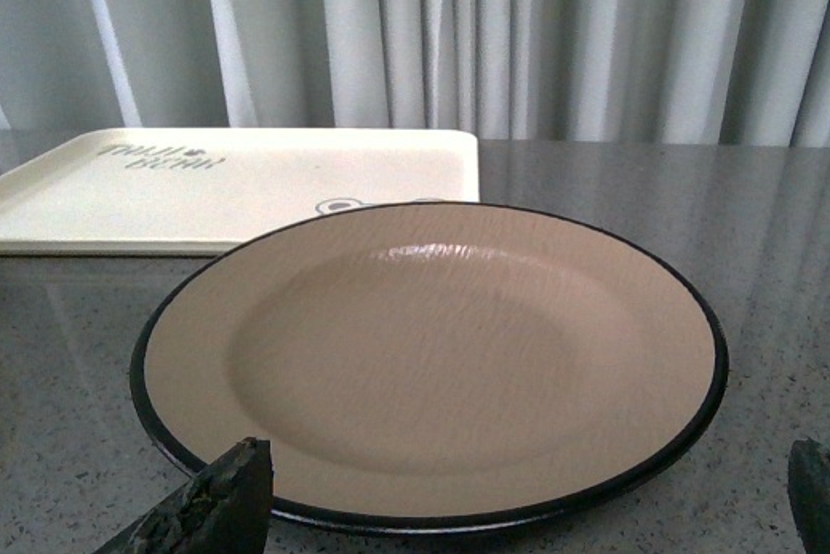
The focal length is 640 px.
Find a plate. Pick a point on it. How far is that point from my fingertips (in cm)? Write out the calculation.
Where the fingertips would meet: at (514, 458), depth ≈ 10.0 cm
Plate: at (448, 367), depth ≈ 27.8 cm
Forward = object depth - fingertip depth = 27.8 - 10.0 = 17.8 cm
Right of the fingertips ≈ -1.5 cm
Down from the fingertips ≈ 0.0 cm
Total distance = sqrt(forward^2 + right^2 + down^2) = sqrt(17.8^2 + (-1.5)^2 + 0.0^2) = 17.9 cm
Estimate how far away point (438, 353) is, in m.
0.287
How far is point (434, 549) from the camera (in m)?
0.210
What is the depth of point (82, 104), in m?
0.690
